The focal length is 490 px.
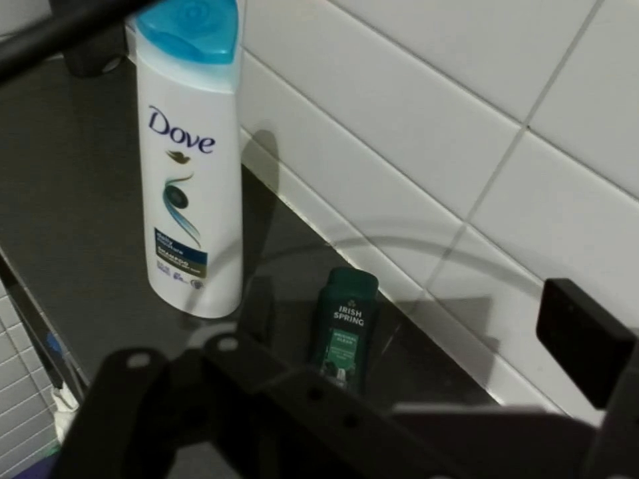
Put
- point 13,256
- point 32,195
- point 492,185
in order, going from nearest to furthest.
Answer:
point 492,185 < point 13,256 < point 32,195

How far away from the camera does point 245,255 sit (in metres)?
0.41

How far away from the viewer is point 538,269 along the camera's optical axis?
0.954 feet

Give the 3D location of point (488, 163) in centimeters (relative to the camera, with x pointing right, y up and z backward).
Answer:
(9.9, 4.4, -28.5)

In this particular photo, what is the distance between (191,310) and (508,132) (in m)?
0.24

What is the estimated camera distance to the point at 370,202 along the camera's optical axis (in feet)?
1.23

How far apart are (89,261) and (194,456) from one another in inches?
6.78

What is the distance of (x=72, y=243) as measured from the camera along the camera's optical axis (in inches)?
15.08

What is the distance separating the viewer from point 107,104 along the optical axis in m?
0.50

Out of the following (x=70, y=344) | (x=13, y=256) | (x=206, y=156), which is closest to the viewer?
(x=206, y=156)

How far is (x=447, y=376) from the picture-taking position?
36.9 cm

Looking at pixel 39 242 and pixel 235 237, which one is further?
pixel 39 242

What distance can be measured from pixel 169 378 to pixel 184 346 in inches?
9.85

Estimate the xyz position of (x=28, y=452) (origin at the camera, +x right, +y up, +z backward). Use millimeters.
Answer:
(-679, -498, -1137)

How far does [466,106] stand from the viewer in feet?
0.92

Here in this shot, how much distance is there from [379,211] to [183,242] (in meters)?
0.15

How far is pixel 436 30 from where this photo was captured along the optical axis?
27.3 centimetres

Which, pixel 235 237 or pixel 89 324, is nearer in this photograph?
pixel 235 237

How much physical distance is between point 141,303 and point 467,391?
9.87 inches

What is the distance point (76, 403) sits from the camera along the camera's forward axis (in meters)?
0.83

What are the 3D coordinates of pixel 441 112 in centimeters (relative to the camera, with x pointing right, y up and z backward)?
(7.3, 7.7, -29.4)

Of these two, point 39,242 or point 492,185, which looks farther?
point 39,242

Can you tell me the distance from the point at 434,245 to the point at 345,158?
0.315 feet
